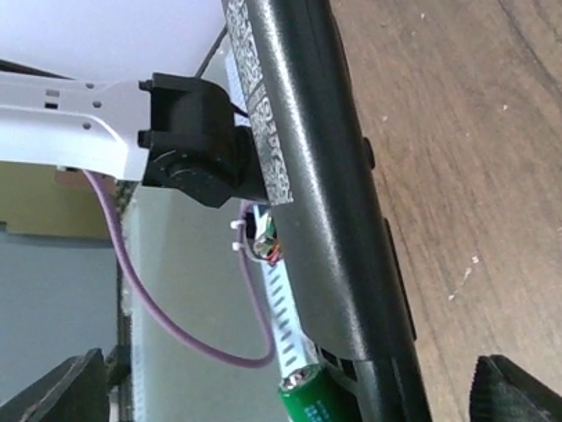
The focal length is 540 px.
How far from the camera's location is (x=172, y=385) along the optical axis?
66.5 centimetres

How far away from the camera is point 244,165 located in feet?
1.45

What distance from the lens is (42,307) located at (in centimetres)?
310.7

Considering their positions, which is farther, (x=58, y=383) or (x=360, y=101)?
(x=360, y=101)

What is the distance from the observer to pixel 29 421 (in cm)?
6.7

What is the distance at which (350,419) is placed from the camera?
0.332ft

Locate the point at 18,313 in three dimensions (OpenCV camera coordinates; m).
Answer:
(-1.446, 0.563, 3.041)

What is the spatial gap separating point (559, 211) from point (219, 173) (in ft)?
0.79

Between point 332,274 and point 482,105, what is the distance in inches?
11.03

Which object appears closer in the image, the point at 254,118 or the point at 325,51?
the point at 325,51

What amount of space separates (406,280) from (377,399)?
0.29m

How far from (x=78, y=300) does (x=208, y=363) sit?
2.86 m

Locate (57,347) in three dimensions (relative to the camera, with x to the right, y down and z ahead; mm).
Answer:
(-1242, 761, 3066)

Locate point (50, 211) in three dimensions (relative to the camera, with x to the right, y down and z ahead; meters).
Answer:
(-1.361, -0.002, 3.240)

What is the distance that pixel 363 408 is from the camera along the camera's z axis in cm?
9.0

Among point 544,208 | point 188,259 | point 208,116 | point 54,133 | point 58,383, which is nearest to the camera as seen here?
point 58,383

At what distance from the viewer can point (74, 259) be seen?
327.9cm

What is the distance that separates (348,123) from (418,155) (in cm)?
29.9

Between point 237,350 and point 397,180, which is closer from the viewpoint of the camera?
point 397,180

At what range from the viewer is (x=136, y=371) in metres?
0.79

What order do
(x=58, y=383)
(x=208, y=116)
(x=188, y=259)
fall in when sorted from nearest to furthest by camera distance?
(x=58, y=383) → (x=208, y=116) → (x=188, y=259)

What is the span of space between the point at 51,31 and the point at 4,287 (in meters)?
2.75

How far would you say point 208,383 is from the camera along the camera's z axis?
585 millimetres
